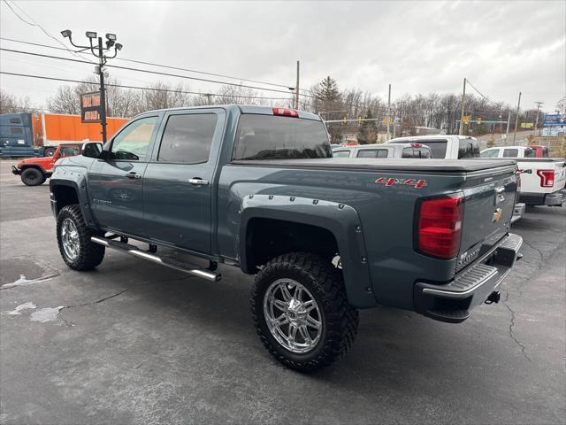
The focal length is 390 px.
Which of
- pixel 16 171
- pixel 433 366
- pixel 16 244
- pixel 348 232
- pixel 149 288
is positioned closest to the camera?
pixel 348 232

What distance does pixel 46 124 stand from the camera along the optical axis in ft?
93.8

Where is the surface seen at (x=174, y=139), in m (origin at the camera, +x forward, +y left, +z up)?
(3.97, 1.11, 0.75)

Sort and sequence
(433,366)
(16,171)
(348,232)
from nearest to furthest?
(348,232) → (433,366) → (16,171)

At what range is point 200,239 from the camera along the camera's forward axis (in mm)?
3615

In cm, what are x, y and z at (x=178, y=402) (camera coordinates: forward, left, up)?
(262, 71, -128)

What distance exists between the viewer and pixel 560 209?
11484 millimetres

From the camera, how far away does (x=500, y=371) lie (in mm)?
3023

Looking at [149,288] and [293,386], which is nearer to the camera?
[293,386]

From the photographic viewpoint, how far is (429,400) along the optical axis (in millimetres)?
2670

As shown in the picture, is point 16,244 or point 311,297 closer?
point 311,297

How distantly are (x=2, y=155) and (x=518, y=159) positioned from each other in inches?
1399

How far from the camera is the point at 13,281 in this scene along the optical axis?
4.93 metres

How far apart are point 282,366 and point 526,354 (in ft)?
6.80

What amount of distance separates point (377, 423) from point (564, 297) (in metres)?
3.56

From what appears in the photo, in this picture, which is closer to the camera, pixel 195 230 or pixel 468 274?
pixel 468 274

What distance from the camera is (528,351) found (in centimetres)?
335

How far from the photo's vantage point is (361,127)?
69562 millimetres

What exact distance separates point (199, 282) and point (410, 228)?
3.38 metres

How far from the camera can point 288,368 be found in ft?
10.0

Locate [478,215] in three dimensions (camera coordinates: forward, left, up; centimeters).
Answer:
(260, -131, -2)

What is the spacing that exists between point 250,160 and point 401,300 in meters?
1.82

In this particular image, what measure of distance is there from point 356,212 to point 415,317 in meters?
2.11
